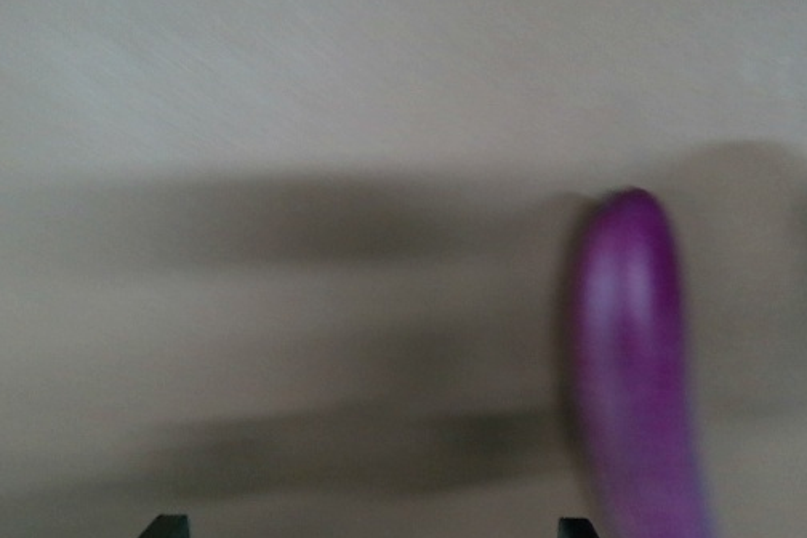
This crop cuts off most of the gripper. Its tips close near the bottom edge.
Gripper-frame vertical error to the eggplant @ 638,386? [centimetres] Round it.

up: 3

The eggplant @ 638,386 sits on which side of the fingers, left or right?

right

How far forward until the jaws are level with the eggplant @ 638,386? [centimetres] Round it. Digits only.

3

